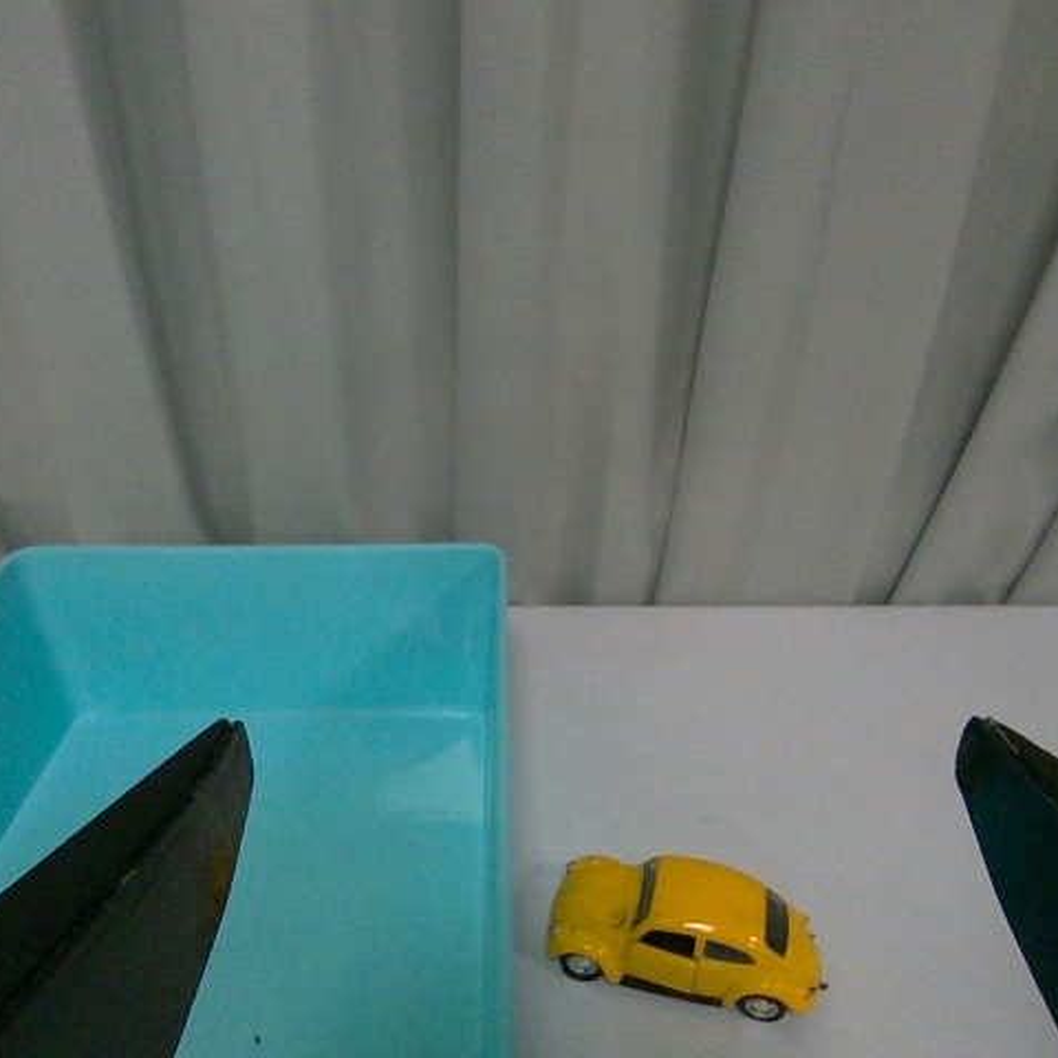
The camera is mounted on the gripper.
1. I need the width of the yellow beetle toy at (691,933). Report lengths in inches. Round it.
Roughly 2in.
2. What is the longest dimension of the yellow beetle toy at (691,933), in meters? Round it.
Roughly 0.11m.
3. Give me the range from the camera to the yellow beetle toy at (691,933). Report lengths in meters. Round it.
Roughly 0.33m.
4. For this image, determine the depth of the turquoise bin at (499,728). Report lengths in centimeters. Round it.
Roughly 32cm.
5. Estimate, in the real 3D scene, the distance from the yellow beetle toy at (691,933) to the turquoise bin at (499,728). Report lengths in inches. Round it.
Roughly 4in.
